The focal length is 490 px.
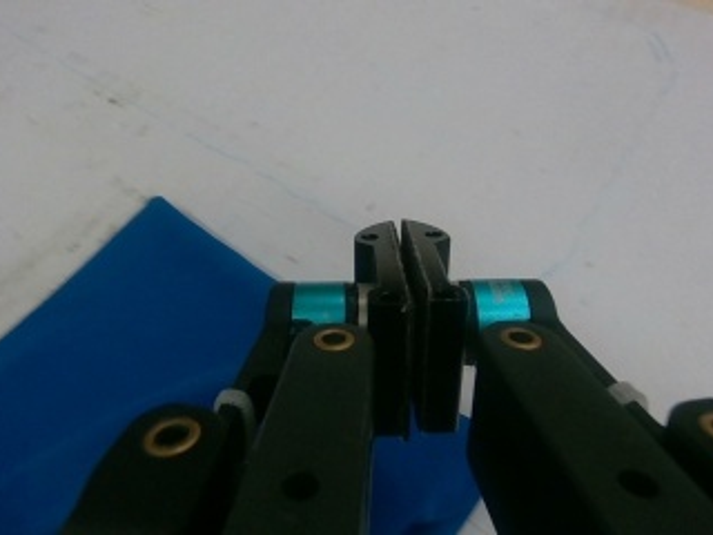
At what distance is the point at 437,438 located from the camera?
15.5 cm

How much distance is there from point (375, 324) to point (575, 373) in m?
0.033

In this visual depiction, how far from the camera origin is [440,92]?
23.1 cm

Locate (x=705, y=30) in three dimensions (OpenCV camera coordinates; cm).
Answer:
(17.0, -11.6, 23.7)

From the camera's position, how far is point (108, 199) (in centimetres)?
21.7

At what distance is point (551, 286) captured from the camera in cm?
17.8

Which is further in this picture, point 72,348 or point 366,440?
point 72,348

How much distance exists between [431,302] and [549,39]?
217mm

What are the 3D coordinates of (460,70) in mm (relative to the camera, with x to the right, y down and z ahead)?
(51, -97, 238)

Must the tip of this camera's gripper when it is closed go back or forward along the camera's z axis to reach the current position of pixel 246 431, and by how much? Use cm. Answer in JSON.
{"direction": "back", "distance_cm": 4.6}

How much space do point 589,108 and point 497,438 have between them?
19.8 centimetres

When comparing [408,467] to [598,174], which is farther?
[598,174]

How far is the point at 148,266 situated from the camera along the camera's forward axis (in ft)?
0.614

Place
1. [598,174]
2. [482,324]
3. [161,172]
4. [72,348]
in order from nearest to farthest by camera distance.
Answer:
[482,324], [72,348], [598,174], [161,172]

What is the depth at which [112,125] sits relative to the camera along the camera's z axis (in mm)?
241

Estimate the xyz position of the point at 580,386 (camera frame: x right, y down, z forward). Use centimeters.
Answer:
(2.9, 1.5, 6.3)

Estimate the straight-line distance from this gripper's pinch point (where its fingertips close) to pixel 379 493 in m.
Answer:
0.072

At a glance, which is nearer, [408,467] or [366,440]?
[366,440]

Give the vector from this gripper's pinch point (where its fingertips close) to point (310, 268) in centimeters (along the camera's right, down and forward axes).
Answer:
(-2.5, -0.6, 7.7)

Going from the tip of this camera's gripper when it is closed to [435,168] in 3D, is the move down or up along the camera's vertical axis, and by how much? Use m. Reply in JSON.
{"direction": "up", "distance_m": 0.049}

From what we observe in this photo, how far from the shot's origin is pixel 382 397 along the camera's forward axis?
8.8cm

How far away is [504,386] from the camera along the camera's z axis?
66 millimetres

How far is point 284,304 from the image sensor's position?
0.300 feet

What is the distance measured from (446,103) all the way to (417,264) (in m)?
0.155

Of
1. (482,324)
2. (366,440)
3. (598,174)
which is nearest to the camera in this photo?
(366,440)

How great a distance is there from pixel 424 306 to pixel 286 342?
0.083 ft

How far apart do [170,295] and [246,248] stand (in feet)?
0.114
